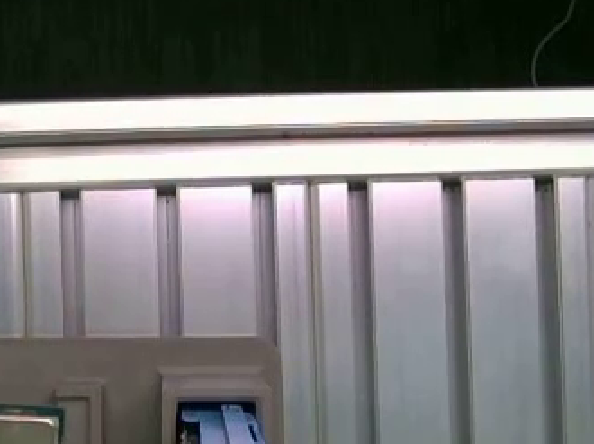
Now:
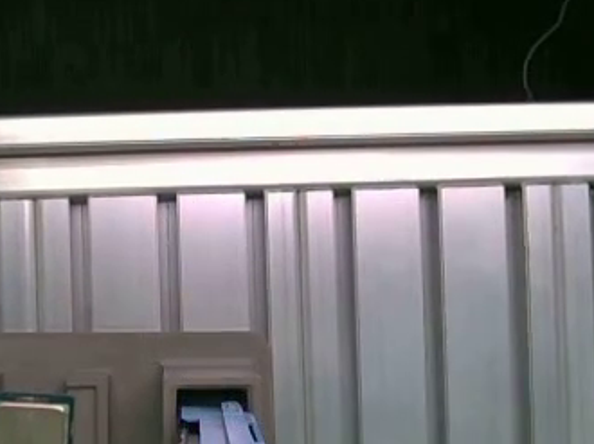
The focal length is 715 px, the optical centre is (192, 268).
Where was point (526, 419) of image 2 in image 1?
[558, 432]
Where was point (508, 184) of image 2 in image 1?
[538, 176]
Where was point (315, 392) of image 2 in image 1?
[328, 403]
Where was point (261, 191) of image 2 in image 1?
[270, 183]
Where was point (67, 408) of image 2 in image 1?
[57, 422]
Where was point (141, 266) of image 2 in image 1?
[139, 266]
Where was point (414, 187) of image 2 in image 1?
[436, 180]
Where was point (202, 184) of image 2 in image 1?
[205, 176]
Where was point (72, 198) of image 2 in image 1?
[64, 192]
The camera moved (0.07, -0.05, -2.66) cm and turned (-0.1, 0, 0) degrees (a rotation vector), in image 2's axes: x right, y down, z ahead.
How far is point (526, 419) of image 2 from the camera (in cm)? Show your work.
Same point in image 1: (558, 432)
Lens distortion: small
Corrected for the turn = (558, 432) rotated by (0.1, 0, 0) degrees = (558, 431)
Shift in x = 558 - 526 = 32 px
Pixels from centre = 558 - 192 = 366 px
Depth = (focal length · move right - pixels from centre · move ahead) / shift = (715 · 0.07 - 366 · (-2.66)) / 32 = (50.05 - (-973.56)) / 32 = 1023.61 / 32 = 32.0 cm
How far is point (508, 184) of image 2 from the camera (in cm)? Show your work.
Same point in image 1: (538, 176)
Lens distortion: small
Corrected for the turn = (538, 176) rotated by (0.1, 0, 0) degrees = (538, 175)
Shift in x = 538 - 508 = 30 px
Pixels from centre = 538 - 192 = 346 px
Depth = (focal length · move right - pixels from centre · move ahead) / shift = (715 · 0.07 - 346 · (-2.66)) / 30 = (50.05 - (-920.36)) / 30 = 970.41 / 30 = 32.3 cm
